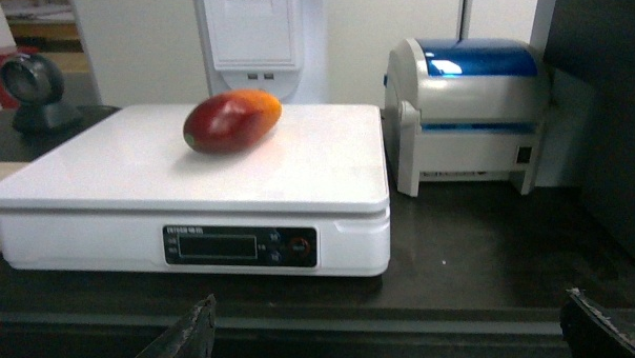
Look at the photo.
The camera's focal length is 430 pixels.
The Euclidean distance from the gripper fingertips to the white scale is 0.329m.
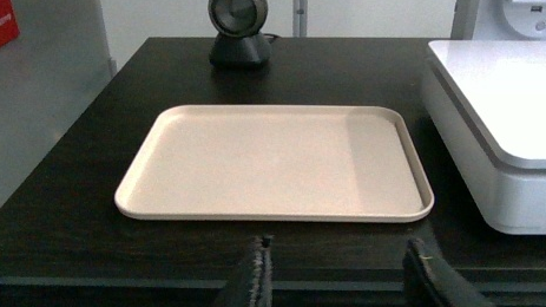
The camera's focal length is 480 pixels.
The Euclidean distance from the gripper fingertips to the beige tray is 0.414m.
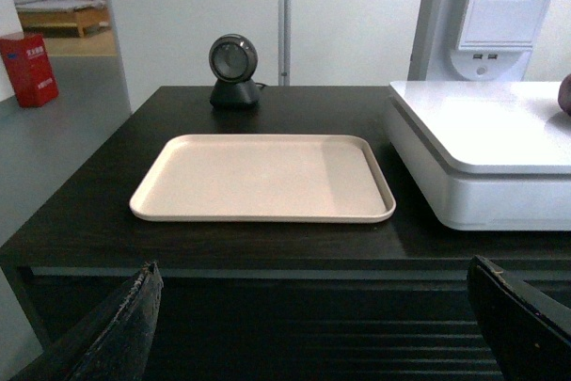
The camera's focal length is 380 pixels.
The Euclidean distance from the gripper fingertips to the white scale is 0.300m.
